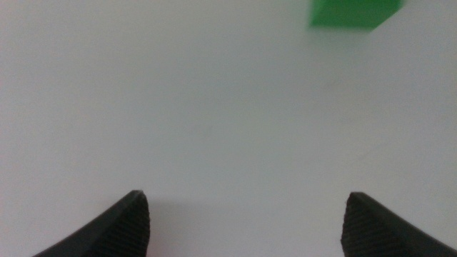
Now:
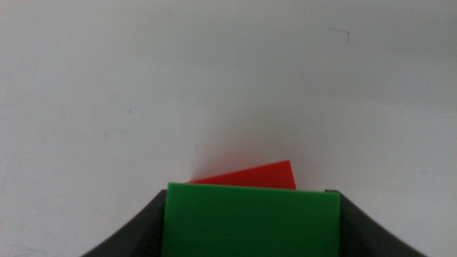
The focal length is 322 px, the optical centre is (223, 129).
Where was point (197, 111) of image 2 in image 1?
[97, 207]
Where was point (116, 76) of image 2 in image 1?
[40, 185]
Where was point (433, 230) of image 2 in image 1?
out of view
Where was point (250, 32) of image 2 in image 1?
[133, 144]
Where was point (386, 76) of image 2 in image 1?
[237, 172]
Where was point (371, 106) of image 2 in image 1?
[224, 196]
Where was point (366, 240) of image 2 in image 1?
on the gripper
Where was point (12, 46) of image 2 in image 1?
out of view
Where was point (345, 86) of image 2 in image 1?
[204, 182]
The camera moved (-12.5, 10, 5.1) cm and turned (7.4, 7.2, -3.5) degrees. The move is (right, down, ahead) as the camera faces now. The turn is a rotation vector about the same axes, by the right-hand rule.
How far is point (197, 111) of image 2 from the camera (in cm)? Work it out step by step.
Match in image 1: (97, 207)
Lens distortion: small
Corrected for the turn = (97, 207) rotated by (-7.4, -7.2, 3.5) degrees = (35, 249)
Disparity in x = 35 - 197 = -162 px
Pixels from centre = 35 - 223 = -188 px
Depth = (focal length · move right - pixels from centre · move ahead) / disparity = (322 · (-12.5) - (-188) · 5.1) / (-162) = (-4025 - (-958.8)) / (-162) = -3066.2 / (-162) = 18.9 cm
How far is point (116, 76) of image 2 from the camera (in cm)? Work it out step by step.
Match in image 1: (40, 185)
Lens distortion: small
Corrected for the turn = (40, 185) rotated by (-7.4, -7.2, 3.5) degrees = (-30, 222)
Disparity in x = -30 - 116 = -146 px
Pixels from centre = -30 - 223 = -253 px
Depth = (focal length · move right - pixels from centre · move ahead) / disparity = (322 · (-12.5) - (-253) · 5.1) / (-146) = (-4025 - (-1290.3)) / (-146) = -2734.7 / (-146) = 18.7 cm
